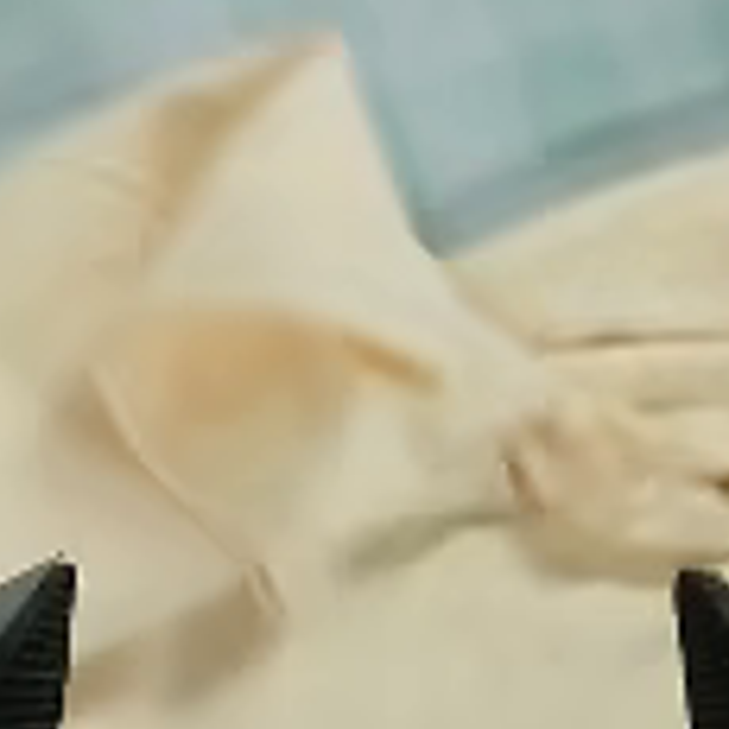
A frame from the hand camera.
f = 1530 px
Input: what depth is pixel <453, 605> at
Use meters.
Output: 0.383
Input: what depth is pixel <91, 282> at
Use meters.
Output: 0.350
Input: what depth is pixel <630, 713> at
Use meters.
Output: 0.402
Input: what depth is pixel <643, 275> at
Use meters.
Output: 0.421
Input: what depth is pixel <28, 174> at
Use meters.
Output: 0.351
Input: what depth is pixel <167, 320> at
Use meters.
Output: 0.350
